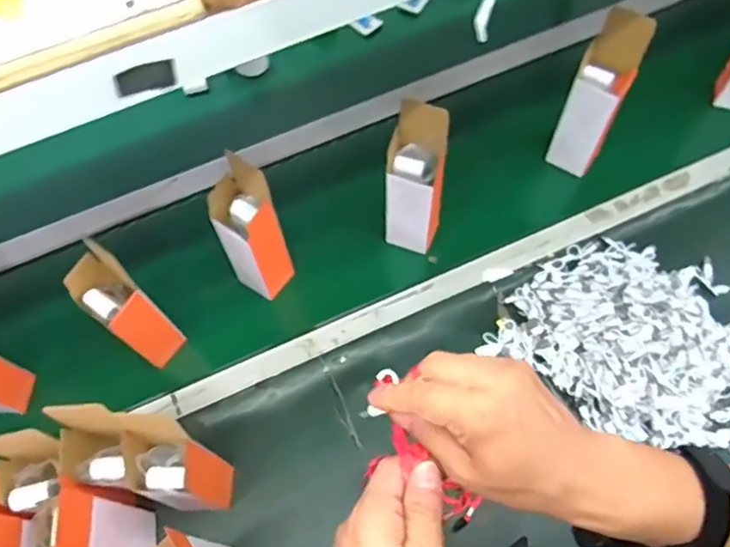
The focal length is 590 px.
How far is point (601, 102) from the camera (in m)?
0.806
